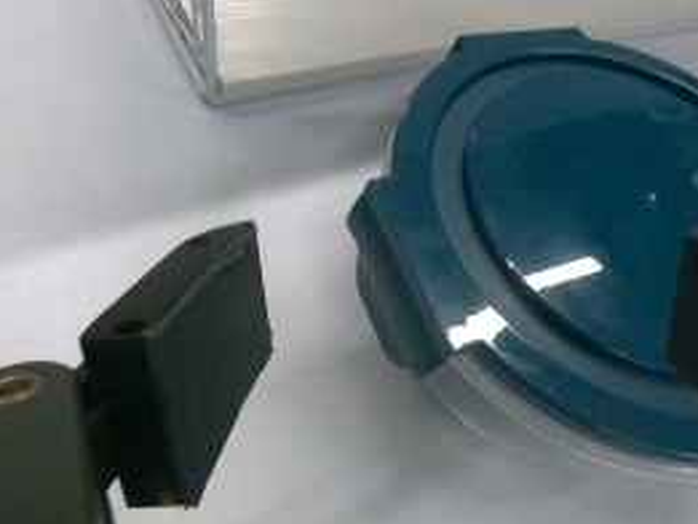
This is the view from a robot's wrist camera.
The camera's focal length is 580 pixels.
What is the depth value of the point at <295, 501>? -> 165 mm
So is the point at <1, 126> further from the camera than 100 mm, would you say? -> yes
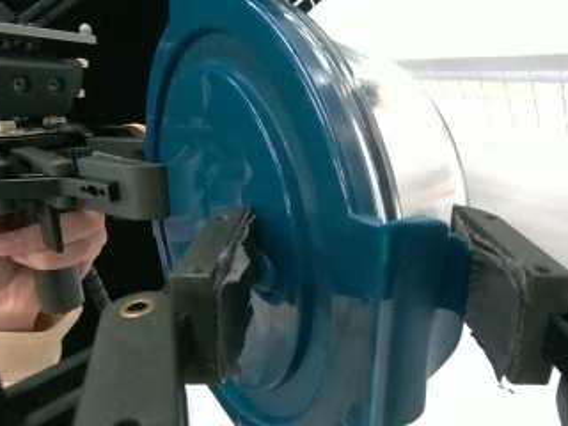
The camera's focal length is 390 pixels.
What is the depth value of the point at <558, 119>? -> 347 mm
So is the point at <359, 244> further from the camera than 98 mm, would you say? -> no
